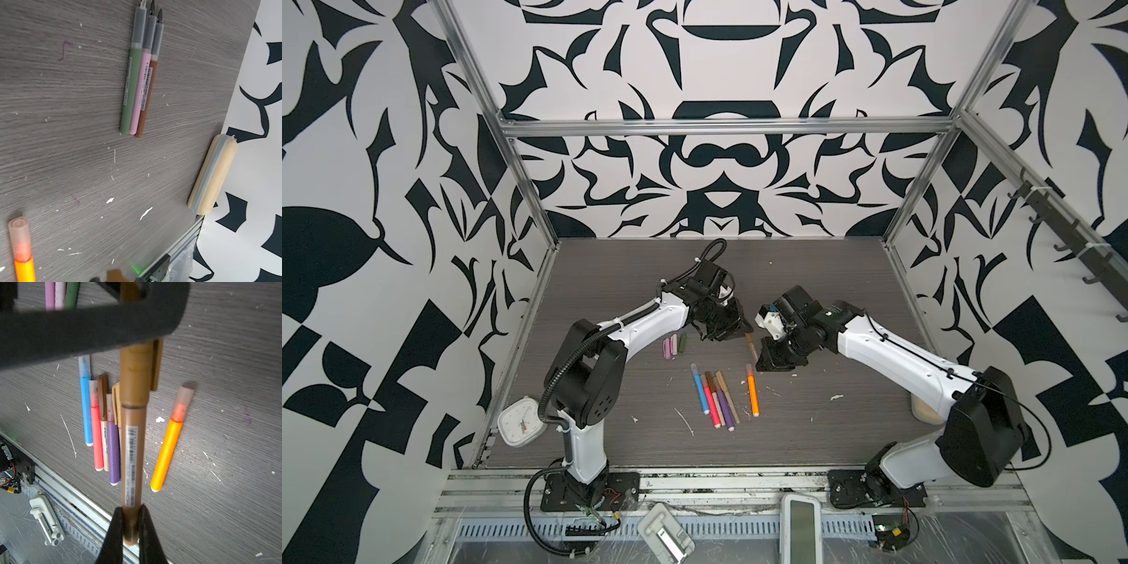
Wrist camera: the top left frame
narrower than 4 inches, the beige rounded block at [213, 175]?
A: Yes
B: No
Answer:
A: Yes
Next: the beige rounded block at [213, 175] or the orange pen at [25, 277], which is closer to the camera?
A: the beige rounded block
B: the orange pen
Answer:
B: the orange pen
